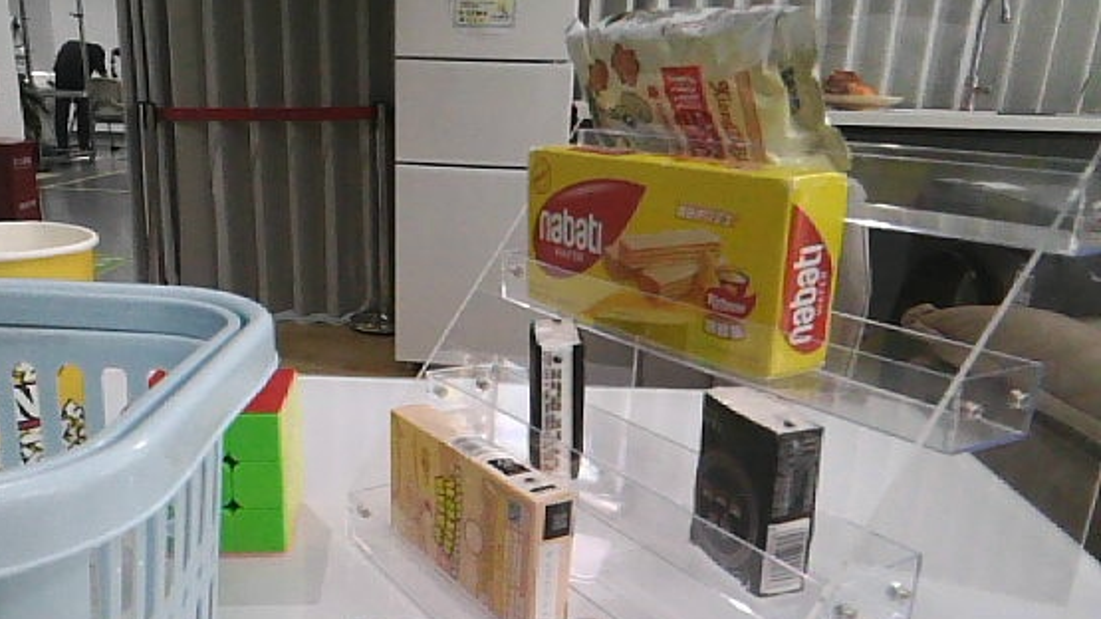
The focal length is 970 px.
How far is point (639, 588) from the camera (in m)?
0.556
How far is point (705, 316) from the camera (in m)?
0.469
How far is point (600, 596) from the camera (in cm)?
54.8
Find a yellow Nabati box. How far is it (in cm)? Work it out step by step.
Location: (707, 258)
Edges: (673, 351), (690, 159)
Size in pixels = √((690 - 673)² + (351 - 159)²) = 193 px
True size ≈ 9.2 cm
Distance = focal length · true size / size in pixels = 970 · 9.2 / 193 = 46.2 cm
